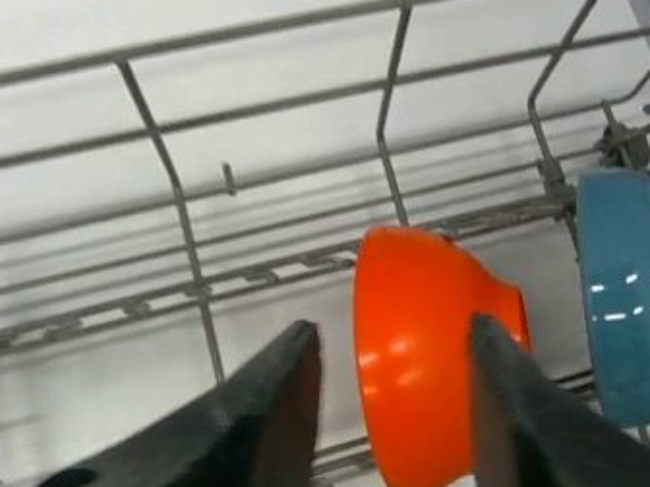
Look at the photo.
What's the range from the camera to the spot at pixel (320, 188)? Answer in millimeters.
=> 440 mm
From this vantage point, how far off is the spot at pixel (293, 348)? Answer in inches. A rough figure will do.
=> 5 in
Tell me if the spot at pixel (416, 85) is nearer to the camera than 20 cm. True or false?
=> false
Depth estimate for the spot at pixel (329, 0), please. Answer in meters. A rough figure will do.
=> 0.48 m
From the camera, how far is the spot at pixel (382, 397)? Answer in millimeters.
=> 266 mm
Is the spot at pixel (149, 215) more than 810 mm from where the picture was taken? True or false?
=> false
